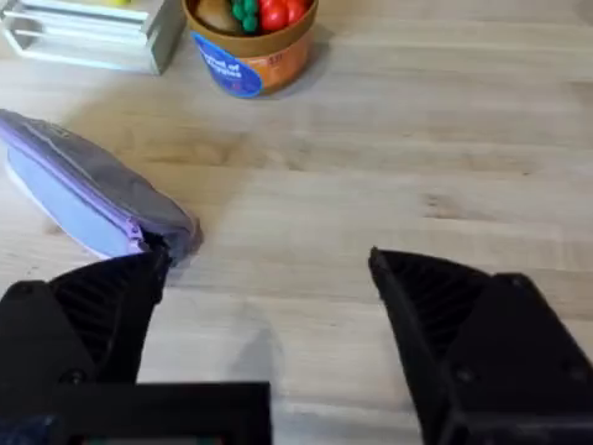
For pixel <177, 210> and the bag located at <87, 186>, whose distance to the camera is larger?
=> pixel <177, 210>
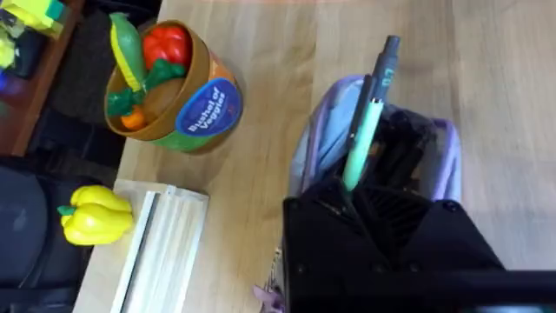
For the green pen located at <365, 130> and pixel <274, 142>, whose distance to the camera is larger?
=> pixel <274, 142>
